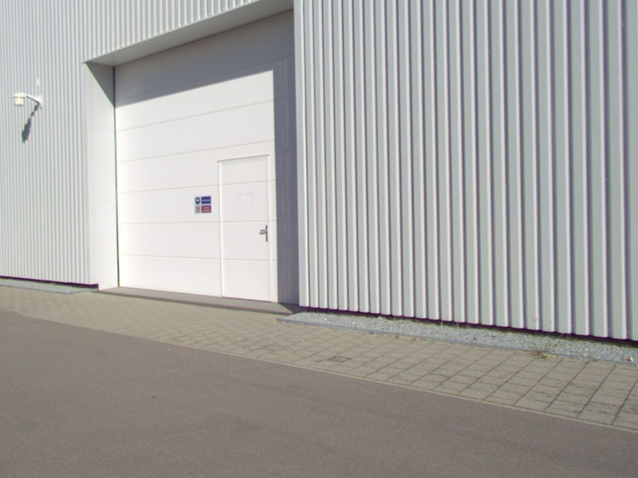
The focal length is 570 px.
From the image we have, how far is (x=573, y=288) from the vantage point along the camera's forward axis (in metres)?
6.02

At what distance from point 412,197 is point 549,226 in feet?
4.83

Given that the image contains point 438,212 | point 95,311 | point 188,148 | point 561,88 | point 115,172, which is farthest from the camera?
point 115,172

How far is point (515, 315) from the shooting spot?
636cm

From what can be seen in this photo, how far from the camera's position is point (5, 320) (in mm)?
8043

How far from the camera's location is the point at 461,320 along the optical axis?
6.61 m

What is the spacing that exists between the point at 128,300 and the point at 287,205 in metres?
3.50

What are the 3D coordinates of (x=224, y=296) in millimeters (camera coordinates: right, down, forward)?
(-1585, 940, 9493)

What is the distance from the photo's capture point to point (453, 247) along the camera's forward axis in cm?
667

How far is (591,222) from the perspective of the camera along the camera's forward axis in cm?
591

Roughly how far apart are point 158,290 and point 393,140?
5614 millimetres

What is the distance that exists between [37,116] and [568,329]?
34.8 feet

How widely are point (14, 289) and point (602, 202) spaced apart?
10630mm

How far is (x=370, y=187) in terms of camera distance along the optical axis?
720 centimetres

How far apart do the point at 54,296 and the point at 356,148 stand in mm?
6583

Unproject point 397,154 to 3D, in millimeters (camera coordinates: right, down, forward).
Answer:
(904, -972, 6962)

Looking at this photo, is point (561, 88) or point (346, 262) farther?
point (346, 262)

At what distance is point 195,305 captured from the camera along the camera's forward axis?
9149mm

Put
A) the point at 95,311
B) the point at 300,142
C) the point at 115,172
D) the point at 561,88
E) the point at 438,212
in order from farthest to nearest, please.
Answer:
the point at 115,172
the point at 95,311
the point at 300,142
the point at 438,212
the point at 561,88

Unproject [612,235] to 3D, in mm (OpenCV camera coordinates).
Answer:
(2714, -39, 5850)

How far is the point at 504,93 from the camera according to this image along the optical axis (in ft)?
20.6

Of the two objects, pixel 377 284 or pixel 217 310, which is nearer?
pixel 377 284

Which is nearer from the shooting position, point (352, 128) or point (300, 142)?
point (352, 128)
